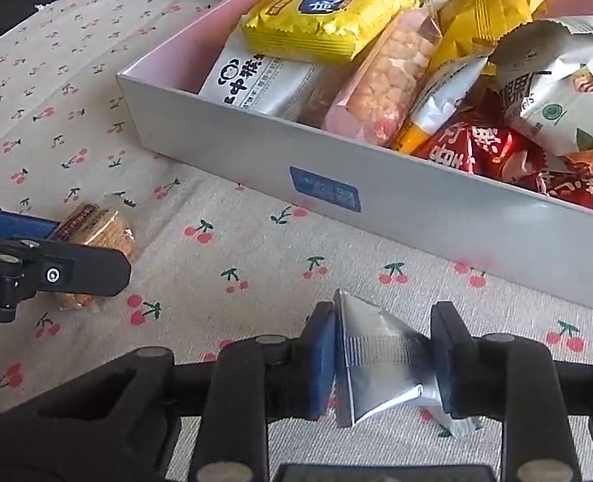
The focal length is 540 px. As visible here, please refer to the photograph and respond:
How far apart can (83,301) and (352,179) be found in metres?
0.119

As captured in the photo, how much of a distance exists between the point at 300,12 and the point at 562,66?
116 mm

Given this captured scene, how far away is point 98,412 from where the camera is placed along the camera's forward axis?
8.1cm

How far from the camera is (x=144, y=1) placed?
469mm

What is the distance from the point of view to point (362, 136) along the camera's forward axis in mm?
197

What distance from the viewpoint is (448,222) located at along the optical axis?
189 millimetres

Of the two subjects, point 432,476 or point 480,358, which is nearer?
point 432,476

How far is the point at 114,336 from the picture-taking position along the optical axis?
20.1cm

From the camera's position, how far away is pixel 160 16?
0.437 m

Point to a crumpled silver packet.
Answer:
[381,363]

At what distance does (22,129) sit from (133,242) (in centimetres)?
18.0

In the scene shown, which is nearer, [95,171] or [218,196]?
[218,196]

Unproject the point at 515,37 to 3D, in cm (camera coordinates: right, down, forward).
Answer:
(7.9, -7.5, 17.8)

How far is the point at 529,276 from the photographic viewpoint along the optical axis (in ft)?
0.602

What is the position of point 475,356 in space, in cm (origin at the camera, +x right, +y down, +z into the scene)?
(3.3, 2.2, 9.7)

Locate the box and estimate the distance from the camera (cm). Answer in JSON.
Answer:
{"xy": [389, 206], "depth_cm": 20.1}

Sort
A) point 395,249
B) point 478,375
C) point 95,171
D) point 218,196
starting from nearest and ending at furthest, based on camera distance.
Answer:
point 478,375
point 395,249
point 218,196
point 95,171

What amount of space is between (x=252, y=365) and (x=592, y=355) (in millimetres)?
131

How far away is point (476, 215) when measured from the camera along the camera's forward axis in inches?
7.04
